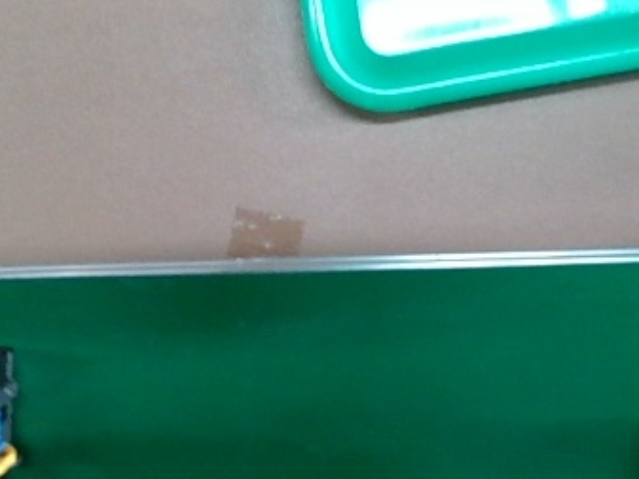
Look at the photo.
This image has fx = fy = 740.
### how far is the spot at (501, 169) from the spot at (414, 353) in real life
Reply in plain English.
The vector from the spot at (414, 353) to the spot at (501, 169) has a length of 99 mm.

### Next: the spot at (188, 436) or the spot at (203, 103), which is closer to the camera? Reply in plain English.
For the spot at (188, 436) versus the spot at (203, 103), closer to the camera is the spot at (188, 436).

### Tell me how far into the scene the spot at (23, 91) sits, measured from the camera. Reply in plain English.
The camera's distance to the spot at (23, 91) comes out to 302 mm.

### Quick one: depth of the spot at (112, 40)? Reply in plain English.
Measured from the camera, the spot at (112, 40) is 299 mm away.

